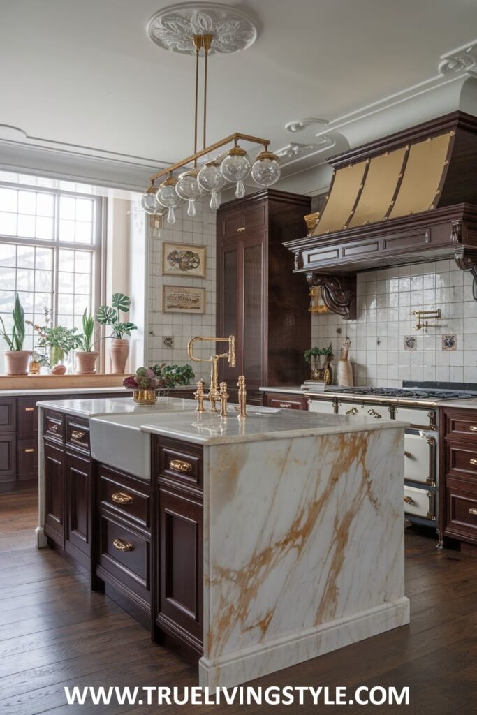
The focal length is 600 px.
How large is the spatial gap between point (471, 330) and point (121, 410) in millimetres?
2641

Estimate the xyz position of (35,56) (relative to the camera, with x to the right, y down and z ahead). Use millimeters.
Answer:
(-1260, -1869, 3734)

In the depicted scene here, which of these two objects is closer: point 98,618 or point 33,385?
point 98,618

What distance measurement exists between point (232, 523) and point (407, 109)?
354 centimetres

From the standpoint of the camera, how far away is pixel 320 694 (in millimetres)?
2029

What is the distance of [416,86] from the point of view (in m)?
4.09

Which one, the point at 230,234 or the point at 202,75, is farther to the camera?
the point at 230,234

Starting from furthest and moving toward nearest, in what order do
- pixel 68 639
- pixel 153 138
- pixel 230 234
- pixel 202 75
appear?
pixel 230 234
pixel 153 138
pixel 202 75
pixel 68 639

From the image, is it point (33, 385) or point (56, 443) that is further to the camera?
point (33, 385)

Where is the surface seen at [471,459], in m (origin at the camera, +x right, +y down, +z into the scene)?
(1.37, 0.60, 3.55)

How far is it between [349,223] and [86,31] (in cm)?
220

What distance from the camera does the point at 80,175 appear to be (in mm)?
5727

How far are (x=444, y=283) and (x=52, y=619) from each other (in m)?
3.50

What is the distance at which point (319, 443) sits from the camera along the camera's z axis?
2.33 metres

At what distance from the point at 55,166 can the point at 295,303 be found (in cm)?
260

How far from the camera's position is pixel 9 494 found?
5133 millimetres

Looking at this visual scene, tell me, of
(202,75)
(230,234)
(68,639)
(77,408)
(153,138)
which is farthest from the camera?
(230,234)

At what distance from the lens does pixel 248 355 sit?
5875 mm

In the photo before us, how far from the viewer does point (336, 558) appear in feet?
7.79

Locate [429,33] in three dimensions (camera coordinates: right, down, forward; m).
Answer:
(1.09, -1.84, 3.43)

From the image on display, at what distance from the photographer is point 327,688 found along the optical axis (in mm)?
2061

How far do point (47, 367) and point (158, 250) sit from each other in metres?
1.69

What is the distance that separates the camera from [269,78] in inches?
157
